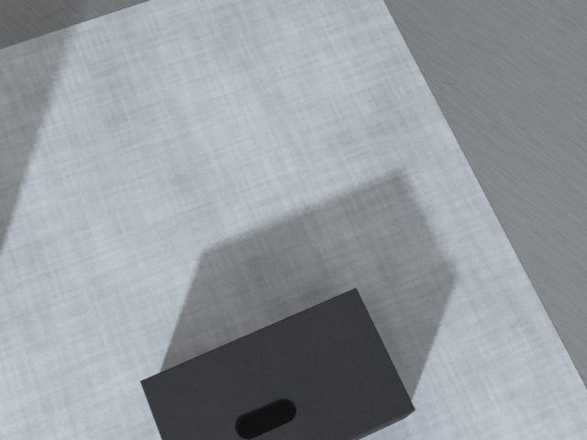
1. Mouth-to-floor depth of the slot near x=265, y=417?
0.016 meters.
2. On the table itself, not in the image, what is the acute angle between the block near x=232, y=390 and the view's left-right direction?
24°.
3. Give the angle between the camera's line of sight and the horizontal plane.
70°.
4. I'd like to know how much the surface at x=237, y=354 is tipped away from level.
0°.
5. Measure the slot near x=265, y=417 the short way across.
0.009 meters.
